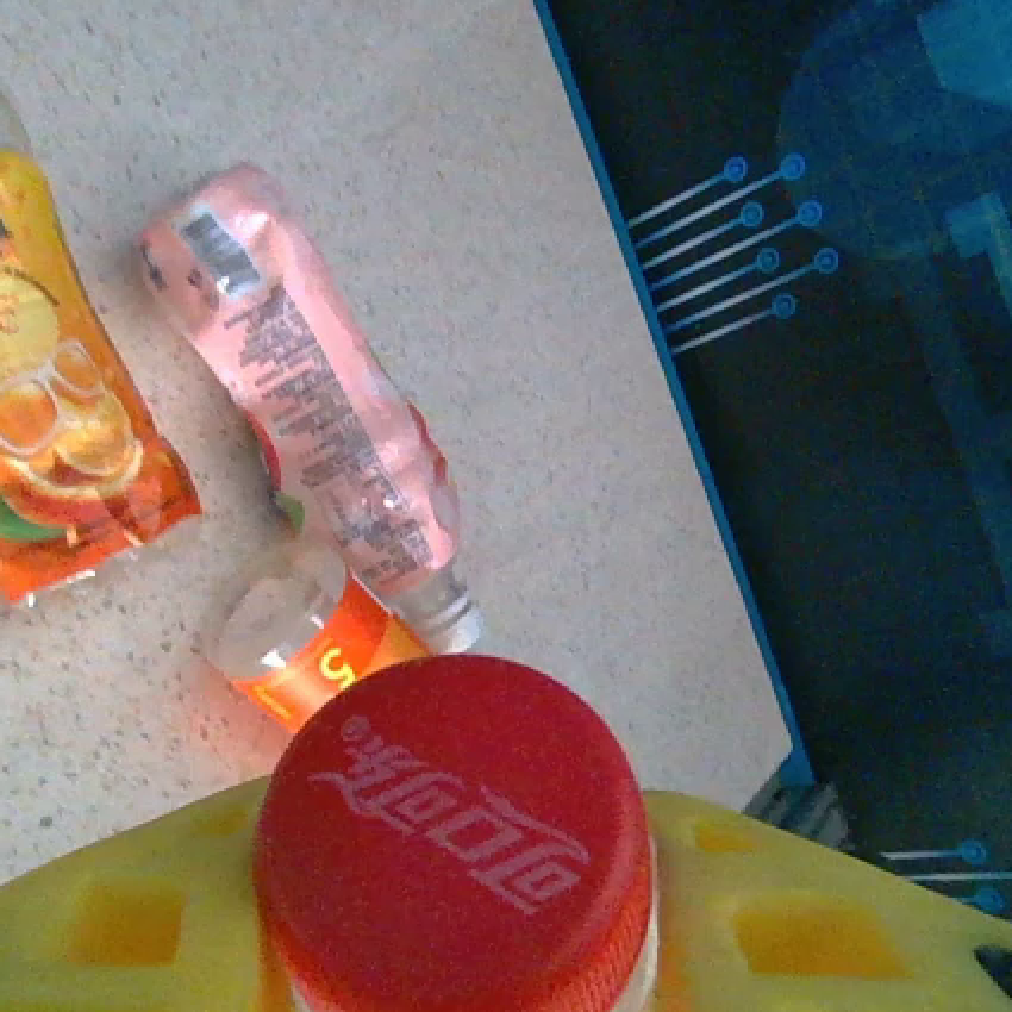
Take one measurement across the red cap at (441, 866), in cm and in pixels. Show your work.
Physical size ≈ 2.8 cm
Edge pixels: (255, 866), (651, 866)
Size in pixels = 651 − 255 = 396 px
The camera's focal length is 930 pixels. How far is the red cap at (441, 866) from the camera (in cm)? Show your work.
Distance from the camera = focal length × physical size / size in pixels = 930 × 2.8 / 396 = 6.6 cm
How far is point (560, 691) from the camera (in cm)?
7.7
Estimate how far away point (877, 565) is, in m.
0.68
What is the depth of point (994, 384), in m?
0.62
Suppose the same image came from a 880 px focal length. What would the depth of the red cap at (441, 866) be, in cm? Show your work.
Distance from the camera = focal length × physical size / size in pixels = 880 × 2.8 / 396 = 6.2 cm
